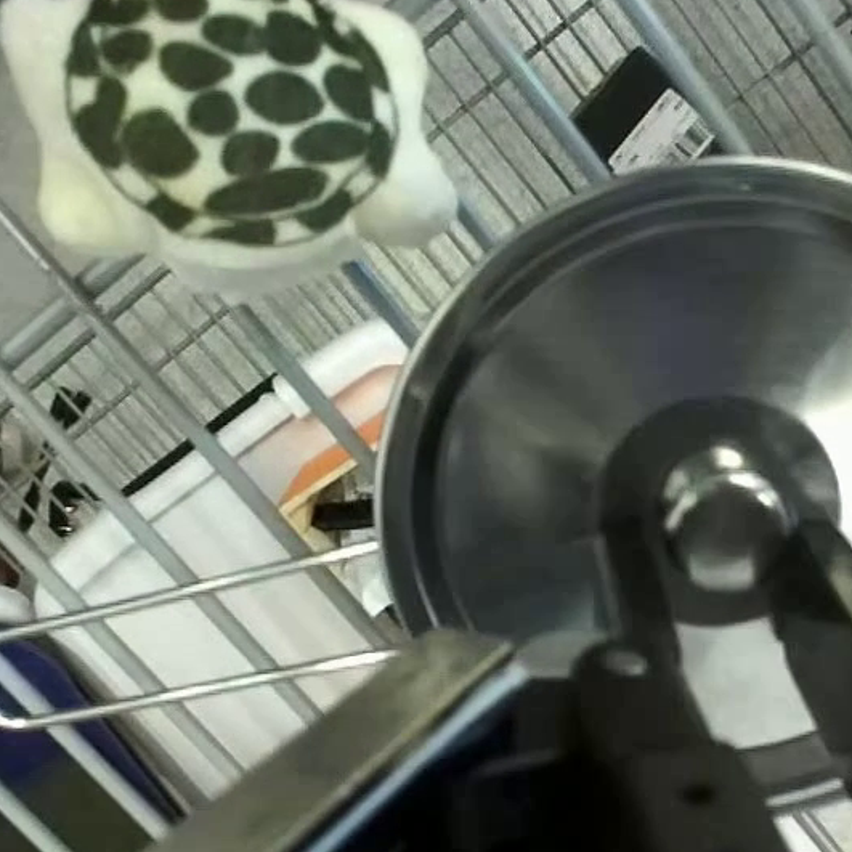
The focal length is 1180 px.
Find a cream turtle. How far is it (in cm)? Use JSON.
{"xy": [233, 98], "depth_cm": 15.7}
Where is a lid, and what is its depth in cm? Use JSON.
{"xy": [732, 336], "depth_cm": 17.2}
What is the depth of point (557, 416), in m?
0.179
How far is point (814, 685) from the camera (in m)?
0.145
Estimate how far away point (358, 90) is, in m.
0.165
